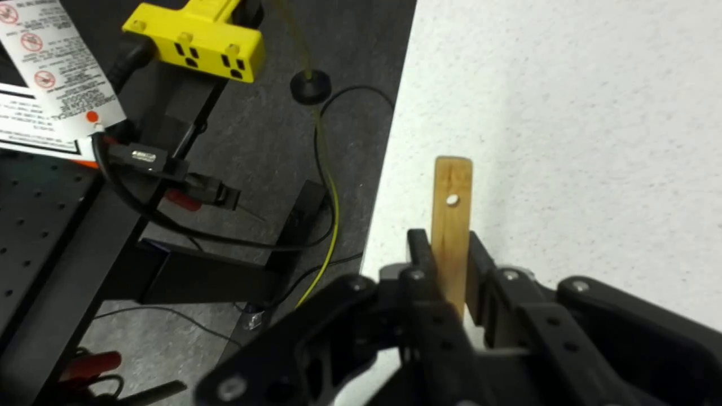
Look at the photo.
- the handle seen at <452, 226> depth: 15 cm
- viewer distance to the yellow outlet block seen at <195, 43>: 32 cm
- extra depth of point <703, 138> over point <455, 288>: 17 cm
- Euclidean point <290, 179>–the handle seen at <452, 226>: 109 cm
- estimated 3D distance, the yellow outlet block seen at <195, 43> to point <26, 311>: 24 cm
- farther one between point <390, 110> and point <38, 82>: point <390, 110>
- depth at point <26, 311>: 32 cm
